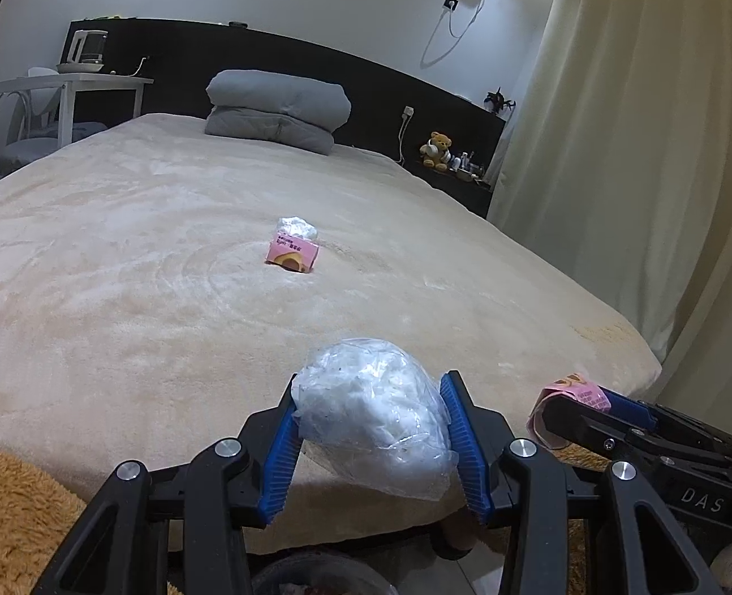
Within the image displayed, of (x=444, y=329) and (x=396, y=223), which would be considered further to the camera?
(x=396, y=223)

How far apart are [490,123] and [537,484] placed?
2720 millimetres

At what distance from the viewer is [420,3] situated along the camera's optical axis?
165.8 centimetres

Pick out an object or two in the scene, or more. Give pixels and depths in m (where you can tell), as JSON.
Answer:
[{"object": "white desk", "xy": [66, 112]}, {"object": "crumpled white wad", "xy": [297, 226], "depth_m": 0.489}, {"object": "crumpled clear plastic bag", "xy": [373, 422]}, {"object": "bed", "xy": [93, 315], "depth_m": 0.239}]

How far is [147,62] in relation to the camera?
1.350 meters

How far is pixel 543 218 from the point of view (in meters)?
1.739

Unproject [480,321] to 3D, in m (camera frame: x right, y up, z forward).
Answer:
(0.158, -0.033, 0.465)

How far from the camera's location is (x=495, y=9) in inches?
69.59

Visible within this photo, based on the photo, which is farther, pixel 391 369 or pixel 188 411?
pixel 188 411

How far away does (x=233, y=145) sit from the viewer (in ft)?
3.823

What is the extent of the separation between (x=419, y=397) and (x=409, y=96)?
91.37 inches

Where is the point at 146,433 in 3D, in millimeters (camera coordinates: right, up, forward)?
(-159, -97, 201)

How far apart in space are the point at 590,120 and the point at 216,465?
2018 mm

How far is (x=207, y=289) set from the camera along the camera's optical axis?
0.341 metres

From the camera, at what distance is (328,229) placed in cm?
59.3

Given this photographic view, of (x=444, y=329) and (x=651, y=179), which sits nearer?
(x=444, y=329)

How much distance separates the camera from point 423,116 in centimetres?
208.0

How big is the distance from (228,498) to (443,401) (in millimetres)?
72
